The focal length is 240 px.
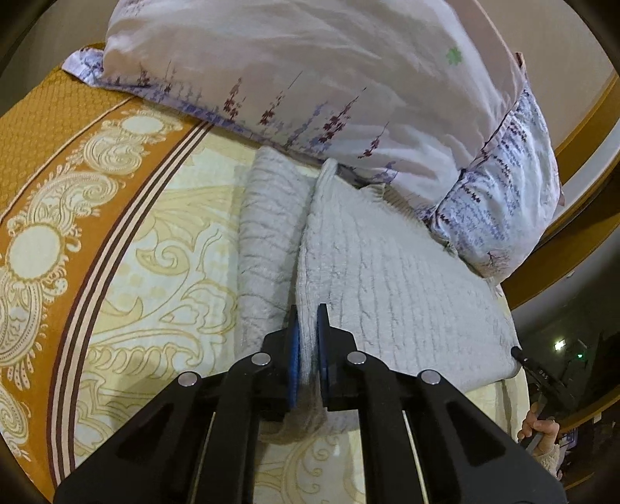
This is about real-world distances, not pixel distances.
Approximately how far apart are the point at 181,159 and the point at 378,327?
0.633 feet

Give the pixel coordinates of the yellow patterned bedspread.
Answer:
(154, 271)

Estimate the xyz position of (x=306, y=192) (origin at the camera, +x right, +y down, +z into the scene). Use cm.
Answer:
(-0.2, -5.2, 20.3)

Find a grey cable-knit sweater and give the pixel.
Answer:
(395,279)

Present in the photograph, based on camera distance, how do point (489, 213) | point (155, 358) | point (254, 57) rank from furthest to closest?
point (489, 213) → point (254, 57) → point (155, 358)

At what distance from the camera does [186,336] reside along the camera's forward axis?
10.1cm

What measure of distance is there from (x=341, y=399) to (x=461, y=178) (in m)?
0.395

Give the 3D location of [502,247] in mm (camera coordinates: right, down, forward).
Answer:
(389, -10, 366)

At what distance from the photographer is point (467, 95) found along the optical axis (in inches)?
7.28

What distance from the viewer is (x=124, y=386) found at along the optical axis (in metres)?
0.070

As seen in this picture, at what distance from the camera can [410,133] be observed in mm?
235

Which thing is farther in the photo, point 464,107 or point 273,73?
point 464,107

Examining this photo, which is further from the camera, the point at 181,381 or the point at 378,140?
the point at 378,140

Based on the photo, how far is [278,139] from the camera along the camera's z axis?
0.228 meters

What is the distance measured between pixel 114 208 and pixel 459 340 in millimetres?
308

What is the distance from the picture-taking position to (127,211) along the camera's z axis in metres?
0.115

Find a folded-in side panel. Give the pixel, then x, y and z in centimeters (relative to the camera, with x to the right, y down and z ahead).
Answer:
(267, 240), at (-2.6, -0.7, 14.7)

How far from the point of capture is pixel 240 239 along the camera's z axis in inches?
5.81

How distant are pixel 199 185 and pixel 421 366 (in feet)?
0.696

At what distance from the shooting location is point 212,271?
0.130 meters
